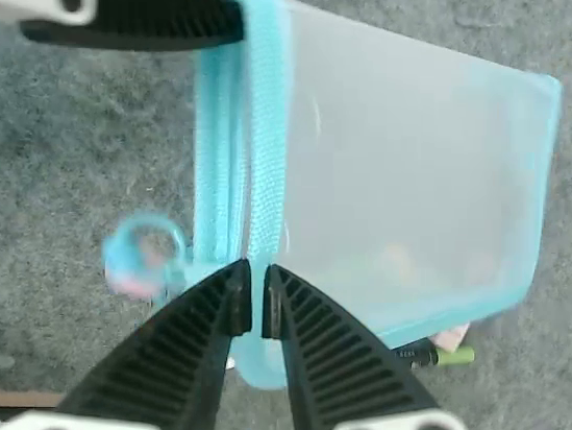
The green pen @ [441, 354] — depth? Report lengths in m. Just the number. 0.290
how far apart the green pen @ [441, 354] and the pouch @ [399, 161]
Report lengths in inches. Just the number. 5.4
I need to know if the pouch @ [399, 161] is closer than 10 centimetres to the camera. No.
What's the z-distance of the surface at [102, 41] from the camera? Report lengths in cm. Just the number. 12.1
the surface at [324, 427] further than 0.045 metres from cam Yes.
